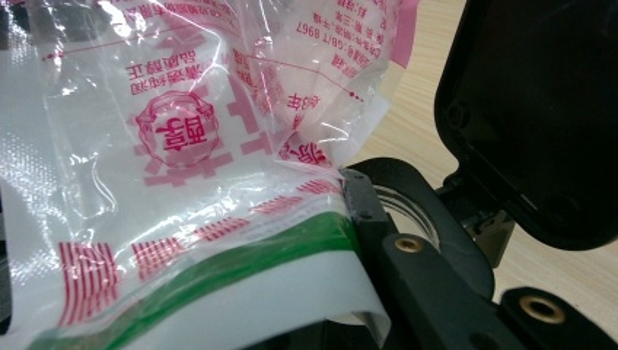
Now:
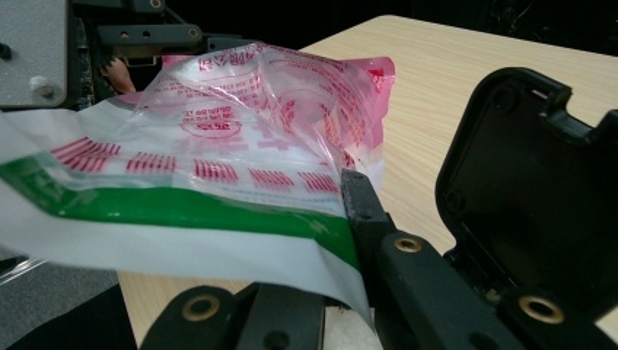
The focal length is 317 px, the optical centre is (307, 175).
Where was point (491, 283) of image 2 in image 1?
[500, 205]
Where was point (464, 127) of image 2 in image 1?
[467, 18]
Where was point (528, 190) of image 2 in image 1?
[548, 76]
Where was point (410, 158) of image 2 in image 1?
[410, 104]
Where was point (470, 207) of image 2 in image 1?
[474, 120]
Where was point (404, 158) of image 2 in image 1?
[403, 105]
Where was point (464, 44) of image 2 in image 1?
out of view
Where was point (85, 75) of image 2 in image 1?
out of view
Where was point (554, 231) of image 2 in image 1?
[582, 120]
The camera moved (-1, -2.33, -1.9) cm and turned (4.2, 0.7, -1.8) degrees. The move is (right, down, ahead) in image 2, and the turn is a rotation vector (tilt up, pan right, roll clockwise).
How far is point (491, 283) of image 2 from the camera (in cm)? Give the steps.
Same point in image 1: (500, 205)
Lens distortion: small
Without the rotation = (500, 205) rotated by (-4.2, -0.7, 1.8) degrees = (495, 234)
Parallax in y = 234 - 283 = -49 px
Pixels from centre = 234 - 175 = 59 px
Depth = (focal length * move down - pixels from centre * move ahead) / parallax = (317 * (-2.33) - 59 * (-1.9)) / (-49) = (-738.61 - (-112.1)) / (-49) = -626.51 / (-49) = 12.8 cm
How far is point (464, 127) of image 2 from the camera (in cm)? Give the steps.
Same point in image 1: (467, 18)
Lens distortion: small
Without the rotation = (467, 18) rotated by (-4.2, -0.7, 1.8) degrees = (461, 52)
Parallax in y = 52 - 127 = -75 px
Pixels from centre = 52 - 175 = -123 px
Depth = (focal length * move down - pixels from centre * move ahead) / parallax = (317 * (-2.33) - (-123) * (-1.9)) / (-75) = (-738.61 - 233.7) / (-75) = -972.31 / (-75) = 13.0 cm
